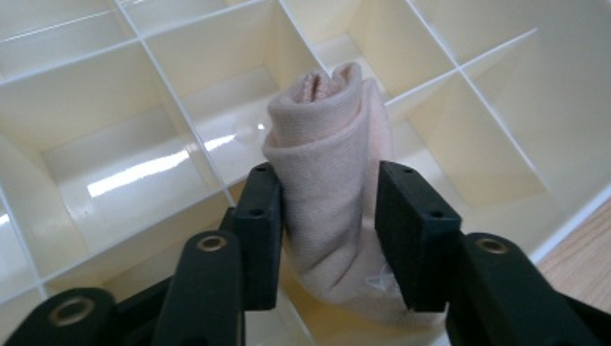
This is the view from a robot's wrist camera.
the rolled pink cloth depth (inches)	3.5
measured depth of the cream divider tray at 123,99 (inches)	5.6
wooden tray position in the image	wooden tray not found
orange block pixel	not in view
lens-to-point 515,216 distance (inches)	5.4
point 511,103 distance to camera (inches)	7.7
